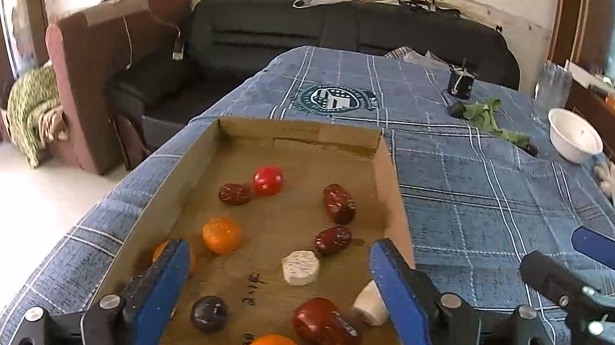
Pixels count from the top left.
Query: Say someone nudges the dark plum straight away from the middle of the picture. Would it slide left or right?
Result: left
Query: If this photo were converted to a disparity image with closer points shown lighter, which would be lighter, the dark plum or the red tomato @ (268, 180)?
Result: the dark plum
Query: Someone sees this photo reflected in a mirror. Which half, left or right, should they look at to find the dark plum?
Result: right
